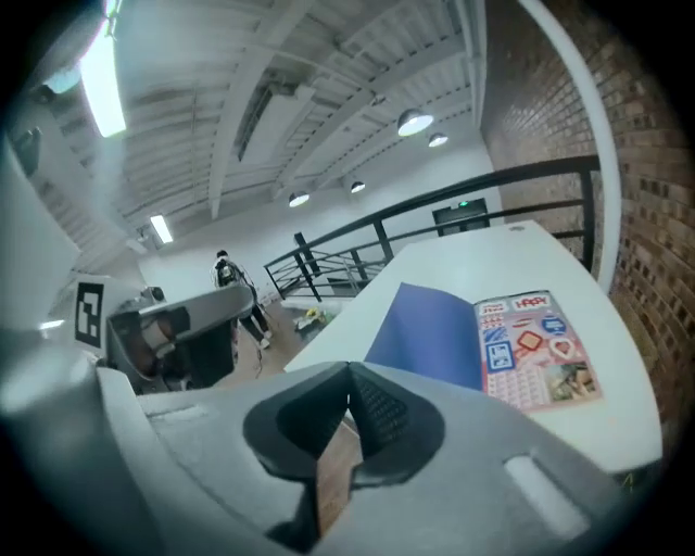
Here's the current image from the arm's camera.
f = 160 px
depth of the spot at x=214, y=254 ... 3.39 m
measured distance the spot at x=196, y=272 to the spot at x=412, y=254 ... 4.58 m
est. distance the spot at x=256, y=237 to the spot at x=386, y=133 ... 4.47 m
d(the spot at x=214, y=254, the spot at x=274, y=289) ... 1.82 m
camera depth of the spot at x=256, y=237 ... 4.15 m
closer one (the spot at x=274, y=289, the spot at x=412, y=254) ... the spot at x=412, y=254
